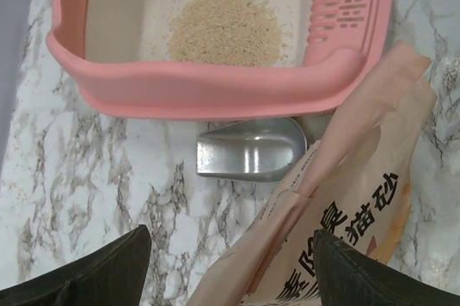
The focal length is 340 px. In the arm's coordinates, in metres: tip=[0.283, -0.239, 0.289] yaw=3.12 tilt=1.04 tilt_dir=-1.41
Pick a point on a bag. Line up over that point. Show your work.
Bag: pixel (348, 189)
Where the gripper would land: (309, 240)
Error right in the picture ≈ 0.050 m
Error up in the picture ≈ 0.032 m
Picture right, in the arm's axes = (cos(yaw), sin(yaw)) = (cos(3.12), sin(3.12)) = (-1.000, 0.022)
Picture up, in the arm's axes = (-sin(yaw), cos(yaw)) = (-0.022, -1.000)
Move = error right × picture right + error up × picture up = 0.050 × (-1.000, 0.022) + 0.032 × (-0.022, -1.000) = (-0.051, -0.031) m
New position = tip + move = (0.283, -0.239) + (-0.051, -0.031) = (0.232, -0.270) m
Length of the move = √((-0.051)² + (-0.031)²) = 0.060 m
Lined up before the move (within 0.02 m)? 0.060 ≥ 0.02, so no
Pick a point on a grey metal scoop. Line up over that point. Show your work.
Grey metal scoop: pixel (251, 150)
Where the gripper would land: (309, 240)
Error right in the picture ≈ -0.066 m
Error up in the picture ≈ 0.114 m
Picture right, in the arm's axes = (cos(yaw), sin(yaw)) = (cos(3.12), sin(3.12)) = (-1.000, 0.022)
Picture up, in the arm's axes = (-sin(yaw), cos(yaw)) = (-0.022, -1.000)
Move = error right × picture right + error up × picture up = -0.066 × (-1.000, 0.022) + 0.114 × (-0.022, -1.000) = (0.063, -0.115) m
New position = tip + move = (0.283, -0.239) + (0.063, -0.115) = (0.346, -0.354) m
Length of the move = √(0.063² + (-0.115)²) = 0.131 m
Lined up before the move (within 0.02 m)? 0.131 ≥ 0.02, so no
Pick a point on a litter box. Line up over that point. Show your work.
Litter box: pixel (109, 34)
Where the gripper would land: (309, 240)
Error right in the picture ≈ -0.239 m
Error up in the picture ≈ 0.269 m
Picture right, in the arm's axes = (cos(yaw), sin(yaw)) = (cos(3.12), sin(3.12)) = (-1.000, 0.022)
Picture up, in the arm's axes = (-sin(yaw), cos(yaw)) = (-0.022, -1.000)
Move = error right × picture right + error up × picture up = -0.239 × (-1.000, 0.022) + 0.269 × (-0.022, -1.000) = (0.233, -0.274) m
New position = tip + move = (0.283, -0.239) + (0.233, -0.274) = (0.516, -0.513) m
Length of the move = √(0.233² + (-0.274)²) = 0.360 m
Lined up before the move (within 0.02 m)? 0.360 ≥ 0.02, so no
